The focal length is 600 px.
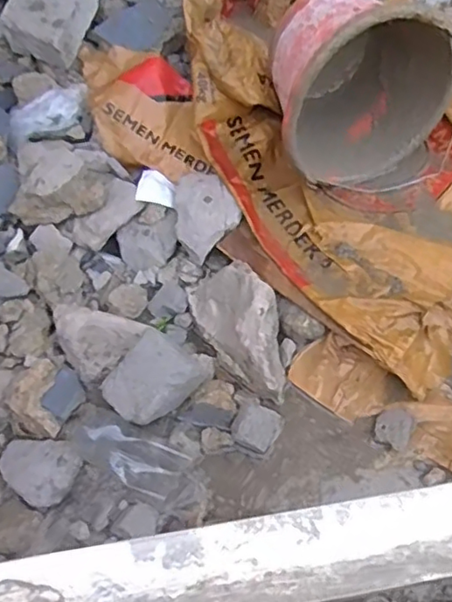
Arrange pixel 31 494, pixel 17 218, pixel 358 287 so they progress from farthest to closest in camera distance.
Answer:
pixel 17 218, pixel 358 287, pixel 31 494

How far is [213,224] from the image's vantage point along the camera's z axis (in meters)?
0.807

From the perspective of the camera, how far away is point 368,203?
0.827 metres

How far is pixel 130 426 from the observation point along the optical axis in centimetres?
71.0

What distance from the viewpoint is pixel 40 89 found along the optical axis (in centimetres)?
94.1

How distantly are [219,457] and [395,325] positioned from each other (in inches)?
10.38

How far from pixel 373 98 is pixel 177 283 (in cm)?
40.0

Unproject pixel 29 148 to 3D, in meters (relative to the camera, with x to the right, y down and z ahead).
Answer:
(-0.282, -0.219, 0.912)

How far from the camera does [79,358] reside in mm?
755

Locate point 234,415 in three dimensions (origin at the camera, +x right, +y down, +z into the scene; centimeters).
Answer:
(1.1, 13.7, 71.4)

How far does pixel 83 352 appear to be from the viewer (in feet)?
2.475

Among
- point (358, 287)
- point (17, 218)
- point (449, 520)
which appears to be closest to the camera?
point (449, 520)

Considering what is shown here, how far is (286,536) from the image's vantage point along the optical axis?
334mm

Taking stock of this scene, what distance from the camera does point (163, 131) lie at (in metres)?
0.915

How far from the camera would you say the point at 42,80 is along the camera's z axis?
94.4 centimetres

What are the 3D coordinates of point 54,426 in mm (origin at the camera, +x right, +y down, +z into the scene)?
(-201, 150, 726)

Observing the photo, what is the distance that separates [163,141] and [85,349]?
1.121 ft

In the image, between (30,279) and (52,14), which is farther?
(52,14)

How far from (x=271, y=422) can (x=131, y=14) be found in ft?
2.279

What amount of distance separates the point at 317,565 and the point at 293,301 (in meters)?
0.461

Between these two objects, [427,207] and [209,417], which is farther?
[427,207]

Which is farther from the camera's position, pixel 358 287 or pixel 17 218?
pixel 17 218

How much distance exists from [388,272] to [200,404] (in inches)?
11.43
